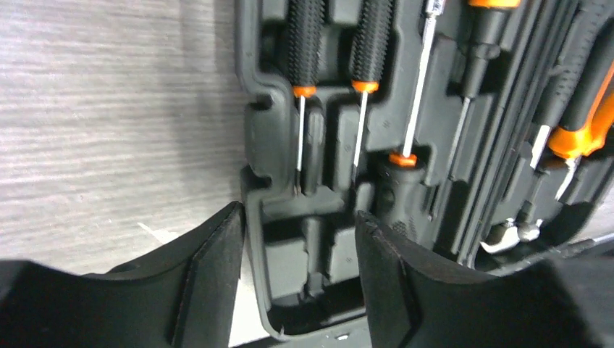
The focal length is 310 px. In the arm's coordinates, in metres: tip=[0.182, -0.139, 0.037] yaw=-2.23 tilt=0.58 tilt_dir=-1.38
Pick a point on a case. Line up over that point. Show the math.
Case: pixel (480, 190)
Spot straight below the gripper: (292, 203)
Offset right in the image ~ 0.122 m
Offset up in the image ~ -0.013 m (measured in the arm's xy plane; from this camera angle, the point appears above the landing spot)
Image right, in the arm's axes = (cos(yaw), sin(yaw)) = (cos(-2.23), sin(-2.23)) = (-0.612, -0.790)
Image up, in the arm's axes = (-sin(yaw), cos(yaw)) = (0.790, -0.612)
Move = offset right * image right + offset up * image up = 0.122 * (-0.612, -0.790) + (-0.013) * (0.790, -0.612) = (-0.085, -0.088) m
Target = tip + move = (0.182, -0.139) + (-0.085, -0.088) = (0.097, -0.227) m
Distance to move = sqrt((-0.085)**2 + (-0.088)**2) = 0.122 m
Lined up before moving (within 0.02 m)? 0.122 >= 0.02, so no
